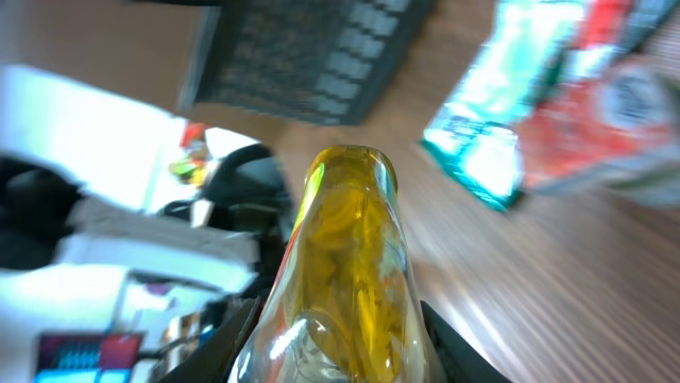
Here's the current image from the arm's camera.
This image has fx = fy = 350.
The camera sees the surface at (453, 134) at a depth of 38.9 centimeters.
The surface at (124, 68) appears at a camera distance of 79.7 centimeters.
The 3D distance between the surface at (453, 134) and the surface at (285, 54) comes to 25.4 centimeters.
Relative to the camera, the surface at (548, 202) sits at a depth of 30.1 centimeters.
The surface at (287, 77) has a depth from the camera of 50.0 centimeters.
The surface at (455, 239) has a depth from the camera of 37.9 centimeters.
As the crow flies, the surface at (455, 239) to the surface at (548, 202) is 10.5 centimeters.
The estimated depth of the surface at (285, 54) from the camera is 47.6 centimeters.
